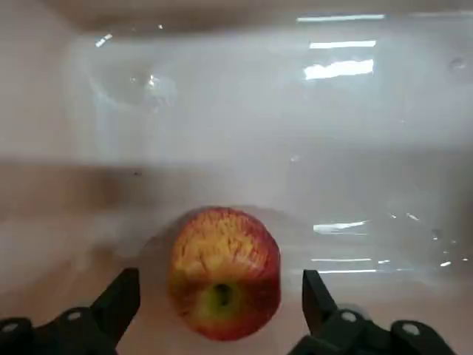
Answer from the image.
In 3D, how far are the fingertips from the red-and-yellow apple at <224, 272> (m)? Approximately 0.015 m
